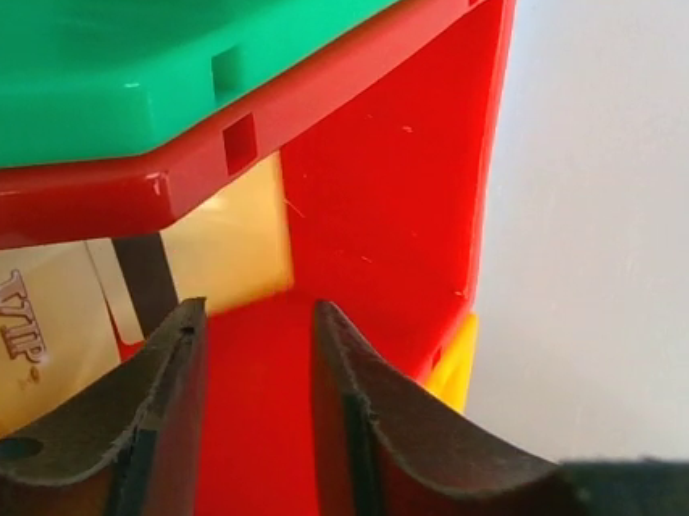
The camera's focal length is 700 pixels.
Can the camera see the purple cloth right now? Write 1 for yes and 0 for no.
0
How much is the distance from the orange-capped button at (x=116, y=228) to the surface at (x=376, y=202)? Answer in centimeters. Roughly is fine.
Not visible.
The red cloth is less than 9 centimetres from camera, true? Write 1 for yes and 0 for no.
Not found.
